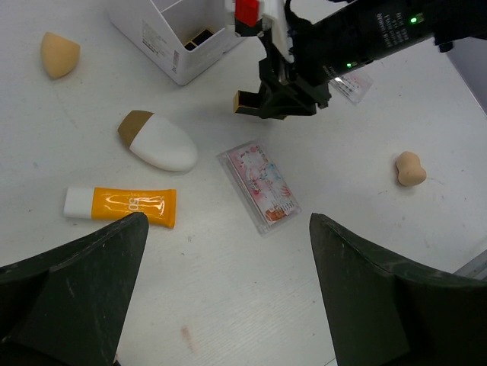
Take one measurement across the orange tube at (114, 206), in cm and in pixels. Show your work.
True span ≈ 11.8 cm
Edge pixels: (64, 205), (176, 208)
Span in the image = √((176 − 64)² + (208 − 205)²) = 112 px
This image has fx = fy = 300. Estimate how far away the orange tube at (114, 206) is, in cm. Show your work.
Depth = focal length × true span ÷ span in the image = 300 × 11.8 ÷ 112 = 31.6 cm
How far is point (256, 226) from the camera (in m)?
0.385
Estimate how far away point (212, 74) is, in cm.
43.9
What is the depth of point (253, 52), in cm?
47.4
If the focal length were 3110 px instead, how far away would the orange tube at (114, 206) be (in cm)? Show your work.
Depth = focal length × true span ÷ span in the image = 3110 × 11.8 ÷ 112 = 327.7 cm
